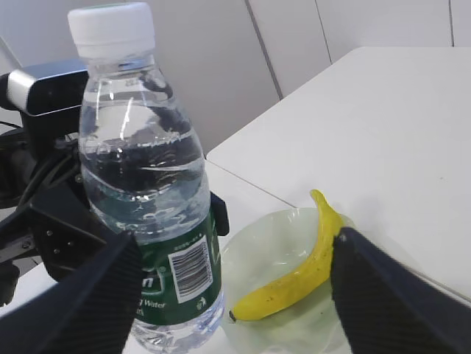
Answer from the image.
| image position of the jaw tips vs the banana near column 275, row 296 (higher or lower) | higher |
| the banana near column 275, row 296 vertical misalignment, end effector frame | down by 10in |
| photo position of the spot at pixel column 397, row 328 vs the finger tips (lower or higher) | lower |
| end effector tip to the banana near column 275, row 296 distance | 14in |
